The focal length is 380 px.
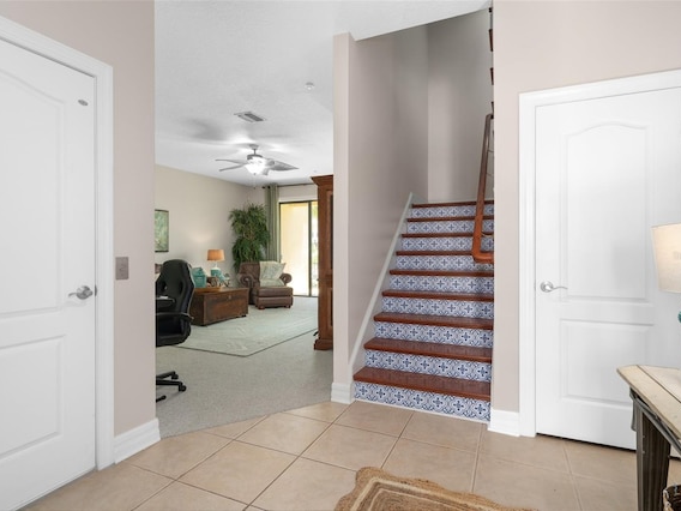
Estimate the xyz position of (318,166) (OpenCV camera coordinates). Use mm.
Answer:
(-467, -1850, 7827)

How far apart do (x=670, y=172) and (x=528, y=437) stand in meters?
1.76

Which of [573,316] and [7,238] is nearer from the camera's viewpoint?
[7,238]

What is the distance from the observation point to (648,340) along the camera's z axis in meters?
2.21

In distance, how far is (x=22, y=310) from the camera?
172cm

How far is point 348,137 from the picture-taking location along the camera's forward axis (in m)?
2.97

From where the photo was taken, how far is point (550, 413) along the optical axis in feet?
7.89

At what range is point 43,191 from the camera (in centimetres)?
179

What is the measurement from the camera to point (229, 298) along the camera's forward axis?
641 cm

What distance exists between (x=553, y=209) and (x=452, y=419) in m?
1.56

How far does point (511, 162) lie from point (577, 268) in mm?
769

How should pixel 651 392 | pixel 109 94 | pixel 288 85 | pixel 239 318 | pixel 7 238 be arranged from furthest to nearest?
1. pixel 239 318
2. pixel 288 85
3. pixel 109 94
4. pixel 7 238
5. pixel 651 392

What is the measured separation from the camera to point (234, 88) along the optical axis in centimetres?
408

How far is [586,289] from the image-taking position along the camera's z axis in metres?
2.33

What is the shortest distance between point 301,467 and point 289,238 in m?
8.15

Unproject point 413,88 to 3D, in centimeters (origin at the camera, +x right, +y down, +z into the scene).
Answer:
(90, -209, 475)

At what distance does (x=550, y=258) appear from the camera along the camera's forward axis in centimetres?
240

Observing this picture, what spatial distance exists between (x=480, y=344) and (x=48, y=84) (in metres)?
3.21

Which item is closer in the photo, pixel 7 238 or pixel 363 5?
pixel 7 238

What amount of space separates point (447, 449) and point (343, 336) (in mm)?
1061

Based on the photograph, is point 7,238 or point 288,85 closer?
point 7,238

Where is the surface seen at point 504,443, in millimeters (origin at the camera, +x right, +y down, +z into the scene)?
(1002, 1152, 2346)

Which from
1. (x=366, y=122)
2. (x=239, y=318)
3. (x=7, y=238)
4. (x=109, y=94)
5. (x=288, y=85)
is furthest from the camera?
(x=239, y=318)
